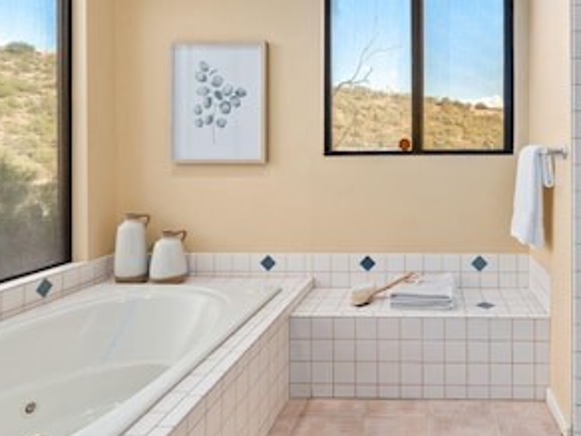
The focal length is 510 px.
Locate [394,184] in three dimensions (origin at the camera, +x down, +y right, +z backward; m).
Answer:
(-0.18, 0.57, -2.66)

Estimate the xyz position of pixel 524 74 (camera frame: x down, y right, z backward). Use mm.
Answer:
(-738, 1210, -2367)

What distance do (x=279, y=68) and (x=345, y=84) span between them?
1.17ft

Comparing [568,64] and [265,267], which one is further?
[265,267]

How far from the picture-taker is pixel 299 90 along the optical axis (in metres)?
2.72

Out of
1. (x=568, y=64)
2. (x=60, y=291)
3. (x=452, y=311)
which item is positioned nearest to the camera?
(x=568, y=64)

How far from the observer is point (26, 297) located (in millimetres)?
2539

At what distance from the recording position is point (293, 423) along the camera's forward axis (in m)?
2.29

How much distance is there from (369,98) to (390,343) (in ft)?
4.10

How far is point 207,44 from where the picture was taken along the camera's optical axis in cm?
279

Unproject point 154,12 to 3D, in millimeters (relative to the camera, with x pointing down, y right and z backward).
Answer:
(-1121, -699, -2867)

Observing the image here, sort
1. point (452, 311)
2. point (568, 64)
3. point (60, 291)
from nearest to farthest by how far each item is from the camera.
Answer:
1. point (568, 64)
2. point (452, 311)
3. point (60, 291)

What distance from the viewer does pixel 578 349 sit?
1.77 m

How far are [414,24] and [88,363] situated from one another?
2167 millimetres

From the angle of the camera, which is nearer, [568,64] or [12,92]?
[568,64]

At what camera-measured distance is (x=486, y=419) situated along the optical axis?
2131 mm

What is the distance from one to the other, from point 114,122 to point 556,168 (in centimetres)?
230

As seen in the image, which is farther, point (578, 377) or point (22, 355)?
point (22, 355)

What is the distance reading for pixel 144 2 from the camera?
287 cm

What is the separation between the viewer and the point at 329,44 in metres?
2.70

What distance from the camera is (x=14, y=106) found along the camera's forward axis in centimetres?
250

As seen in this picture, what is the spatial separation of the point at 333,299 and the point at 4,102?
5.46ft

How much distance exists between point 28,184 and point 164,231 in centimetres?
66
